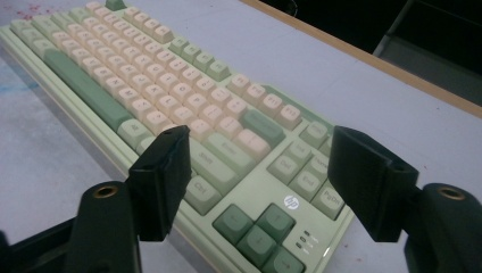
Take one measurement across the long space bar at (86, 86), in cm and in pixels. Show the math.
Real span: about 1.7 cm
Edges: (78, 95), (92, 81)
Span in the image = sqrt((92 - 78)^2 + (95 - 81)^2) = 20 px
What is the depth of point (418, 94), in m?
0.353
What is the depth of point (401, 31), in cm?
135.2
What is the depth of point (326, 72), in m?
0.352
